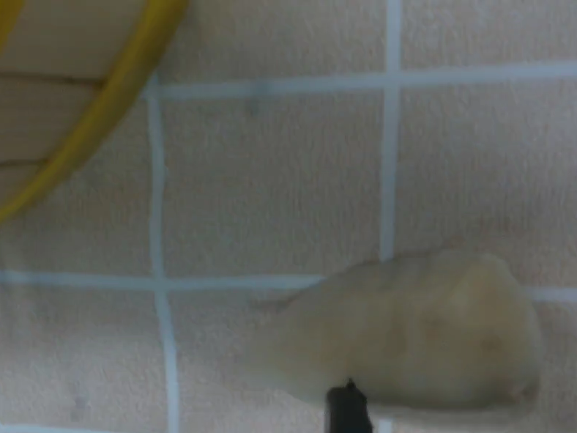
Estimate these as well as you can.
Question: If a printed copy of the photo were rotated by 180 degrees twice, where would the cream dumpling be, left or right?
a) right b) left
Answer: a)

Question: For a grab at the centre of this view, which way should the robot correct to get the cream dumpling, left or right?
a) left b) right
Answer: b)

